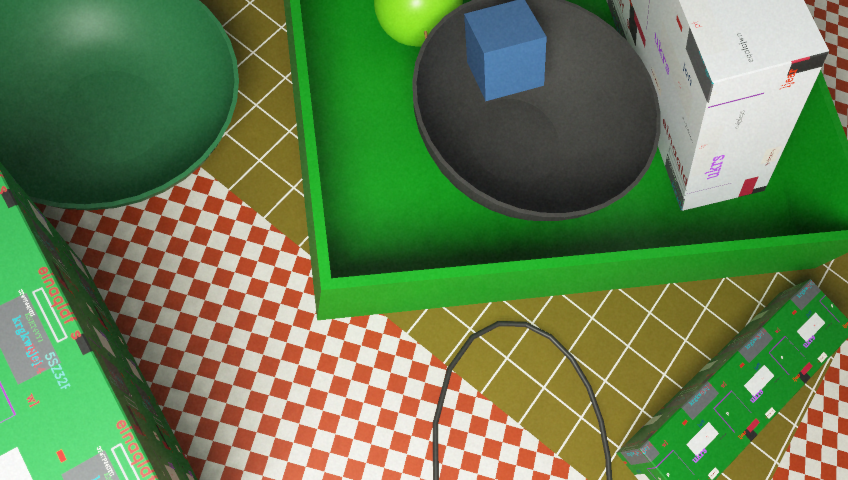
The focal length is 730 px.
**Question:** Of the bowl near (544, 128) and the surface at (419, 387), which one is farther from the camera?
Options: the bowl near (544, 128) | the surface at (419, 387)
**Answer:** the bowl near (544, 128)

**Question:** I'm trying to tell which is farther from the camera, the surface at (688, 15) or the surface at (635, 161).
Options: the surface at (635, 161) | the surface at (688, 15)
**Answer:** the surface at (635, 161)

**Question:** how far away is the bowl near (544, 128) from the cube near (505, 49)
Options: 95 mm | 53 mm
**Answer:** 95 mm

